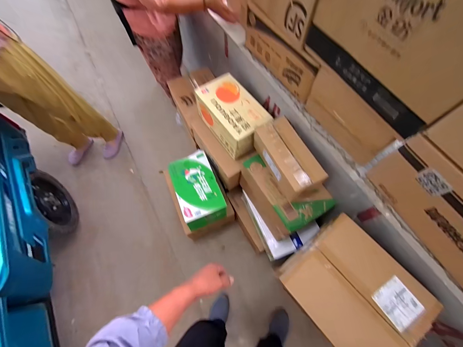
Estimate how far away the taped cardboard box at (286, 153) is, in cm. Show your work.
Edge pixels: (261, 125), (309, 190)
Real span ≈ 32.7 cm
Span in pixels = √((309 − 261)² + (190 − 125)²) = 81 px
Focal length ≈ 220 px
Distance = focal length × real span ÷ span in pixels = 220 × 32.7 ÷ 81 = 88.8 cm
